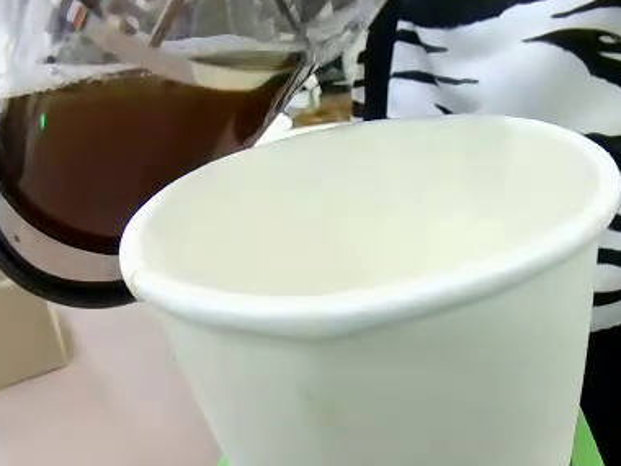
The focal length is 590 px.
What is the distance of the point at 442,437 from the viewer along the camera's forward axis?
0.072 m

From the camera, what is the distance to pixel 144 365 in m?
0.476

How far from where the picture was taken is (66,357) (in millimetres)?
493

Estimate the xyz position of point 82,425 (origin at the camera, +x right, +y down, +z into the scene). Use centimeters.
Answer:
(-16.9, 13.6, 39.8)

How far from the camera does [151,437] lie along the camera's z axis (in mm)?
375

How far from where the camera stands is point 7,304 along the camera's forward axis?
455 mm

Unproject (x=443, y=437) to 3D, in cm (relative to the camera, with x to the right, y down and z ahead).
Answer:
(1.7, 2.6, 7.2)

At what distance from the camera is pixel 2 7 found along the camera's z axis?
5.270 metres

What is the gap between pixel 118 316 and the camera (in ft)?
1.904

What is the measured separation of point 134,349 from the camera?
1.668 feet

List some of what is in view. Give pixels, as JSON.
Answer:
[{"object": "clear glass jug", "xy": [129, 25]}, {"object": "drink", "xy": [98, 156]}, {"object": "white paper cup", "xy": [375, 367]}]

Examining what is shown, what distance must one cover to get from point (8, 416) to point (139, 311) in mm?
194
